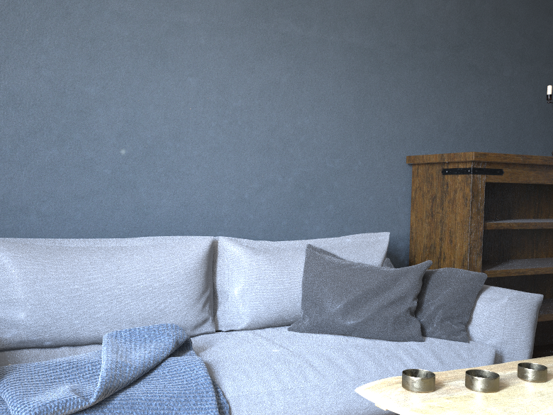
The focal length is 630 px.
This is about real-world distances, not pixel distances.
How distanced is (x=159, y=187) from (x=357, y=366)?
113 cm

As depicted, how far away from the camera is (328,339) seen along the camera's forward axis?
2355 millimetres

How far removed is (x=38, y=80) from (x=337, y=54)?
1.41 meters

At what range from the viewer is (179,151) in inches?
106

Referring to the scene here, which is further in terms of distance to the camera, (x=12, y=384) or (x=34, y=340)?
(x=34, y=340)

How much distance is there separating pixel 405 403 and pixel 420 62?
2.39m

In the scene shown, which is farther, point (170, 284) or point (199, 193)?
point (199, 193)

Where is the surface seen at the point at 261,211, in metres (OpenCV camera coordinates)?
(-0.07, 0.02, 2.91)

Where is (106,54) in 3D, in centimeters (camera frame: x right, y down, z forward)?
(-69, -62, 253)

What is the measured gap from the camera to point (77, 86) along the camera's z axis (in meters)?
2.48

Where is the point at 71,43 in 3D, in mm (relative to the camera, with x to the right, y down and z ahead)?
(-809, -645, 2463)

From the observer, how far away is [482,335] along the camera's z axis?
249 centimetres

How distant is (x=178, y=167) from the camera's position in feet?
8.85

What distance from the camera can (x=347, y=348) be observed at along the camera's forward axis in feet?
7.38

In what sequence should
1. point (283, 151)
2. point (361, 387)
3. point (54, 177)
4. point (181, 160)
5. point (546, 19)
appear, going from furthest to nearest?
1. point (546, 19)
2. point (283, 151)
3. point (181, 160)
4. point (54, 177)
5. point (361, 387)

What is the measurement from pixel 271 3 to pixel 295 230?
1.05 meters

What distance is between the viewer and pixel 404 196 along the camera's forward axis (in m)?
3.31

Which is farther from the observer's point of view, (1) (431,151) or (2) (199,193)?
(1) (431,151)

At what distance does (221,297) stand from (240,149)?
70 cm

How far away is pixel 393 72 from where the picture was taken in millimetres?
3253

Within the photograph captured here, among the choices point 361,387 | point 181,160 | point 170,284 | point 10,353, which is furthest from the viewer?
point 181,160

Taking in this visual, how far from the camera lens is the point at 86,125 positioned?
2500mm

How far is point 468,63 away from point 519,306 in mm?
1564
